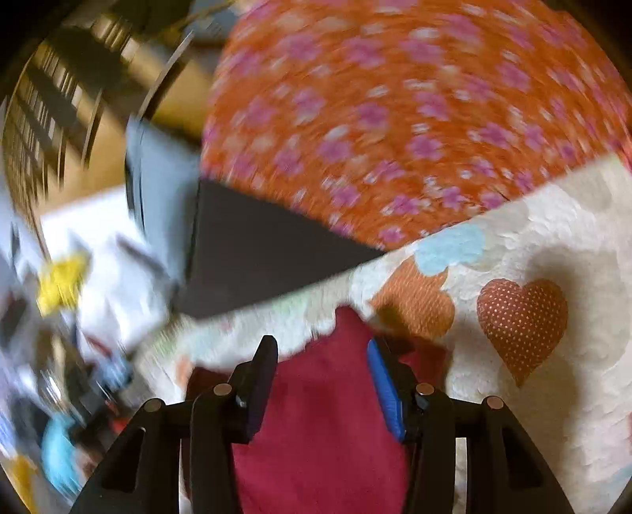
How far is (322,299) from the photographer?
0.324 metres

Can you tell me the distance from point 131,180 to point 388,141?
1.670 ft

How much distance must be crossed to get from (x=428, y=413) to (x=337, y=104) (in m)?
0.243

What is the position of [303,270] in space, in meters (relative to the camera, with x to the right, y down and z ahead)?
(-0.021, -0.014, 0.372)

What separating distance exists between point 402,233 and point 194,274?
0.410 metres

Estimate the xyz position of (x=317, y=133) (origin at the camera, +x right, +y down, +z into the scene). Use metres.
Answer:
(0.000, -0.148, 0.217)

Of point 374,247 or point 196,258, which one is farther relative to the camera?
point 196,258

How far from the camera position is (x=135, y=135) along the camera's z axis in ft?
0.967

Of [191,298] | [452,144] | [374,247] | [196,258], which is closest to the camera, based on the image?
[452,144]

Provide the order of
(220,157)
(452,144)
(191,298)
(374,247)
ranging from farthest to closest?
(191,298), (374,247), (220,157), (452,144)

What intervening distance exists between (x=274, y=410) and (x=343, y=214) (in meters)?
0.238

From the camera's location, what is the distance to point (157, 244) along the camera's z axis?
467 millimetres

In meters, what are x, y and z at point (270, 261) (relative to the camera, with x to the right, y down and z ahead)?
(-0.072, -0.028, 0.375)

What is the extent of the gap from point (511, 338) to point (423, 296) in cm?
9.9

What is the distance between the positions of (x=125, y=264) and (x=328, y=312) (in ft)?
2.210

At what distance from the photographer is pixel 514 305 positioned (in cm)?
15.3

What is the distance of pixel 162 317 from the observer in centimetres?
63.5

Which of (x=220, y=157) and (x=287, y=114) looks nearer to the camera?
(x=287, y=114)

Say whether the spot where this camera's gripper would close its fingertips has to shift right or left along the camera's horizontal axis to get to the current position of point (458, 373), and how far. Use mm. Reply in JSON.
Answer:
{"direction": "right", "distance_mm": 109}

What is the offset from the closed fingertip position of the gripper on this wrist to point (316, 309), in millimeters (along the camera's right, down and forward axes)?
(-2, 2, 187)

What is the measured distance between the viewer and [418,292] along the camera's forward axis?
0.230 meters

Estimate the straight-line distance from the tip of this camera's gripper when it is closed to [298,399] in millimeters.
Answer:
127

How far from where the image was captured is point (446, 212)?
0.256m

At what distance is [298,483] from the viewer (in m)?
0.160

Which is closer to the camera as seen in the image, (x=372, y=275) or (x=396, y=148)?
(x=396, y=148)

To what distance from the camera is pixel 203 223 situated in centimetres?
35.8

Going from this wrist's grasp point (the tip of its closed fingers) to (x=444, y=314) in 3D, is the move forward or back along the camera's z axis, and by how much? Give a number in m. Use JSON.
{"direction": "forward", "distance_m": 0.068}
